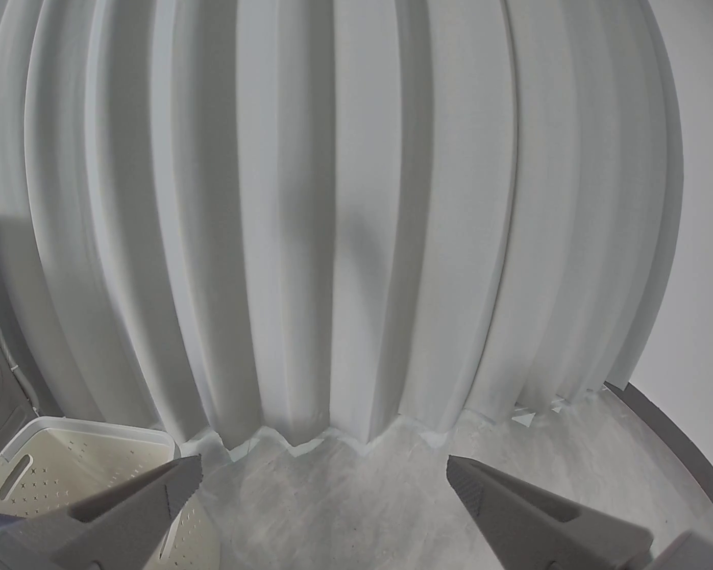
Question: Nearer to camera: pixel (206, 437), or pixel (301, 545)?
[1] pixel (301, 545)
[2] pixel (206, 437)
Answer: [1] pixel (301, 545)

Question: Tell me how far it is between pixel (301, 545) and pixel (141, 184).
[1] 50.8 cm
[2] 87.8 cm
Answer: [2] 87.8 cm

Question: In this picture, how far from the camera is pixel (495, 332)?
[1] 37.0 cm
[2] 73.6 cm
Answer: [2] 73.6 cm

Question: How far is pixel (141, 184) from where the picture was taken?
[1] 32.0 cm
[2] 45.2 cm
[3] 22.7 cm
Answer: [2] 45.2 cm

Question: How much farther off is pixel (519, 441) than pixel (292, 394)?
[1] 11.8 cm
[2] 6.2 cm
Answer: [1] 11.8 cm

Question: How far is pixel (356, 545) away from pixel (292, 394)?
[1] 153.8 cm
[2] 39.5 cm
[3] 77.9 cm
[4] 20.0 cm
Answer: [2] 39.5 cm

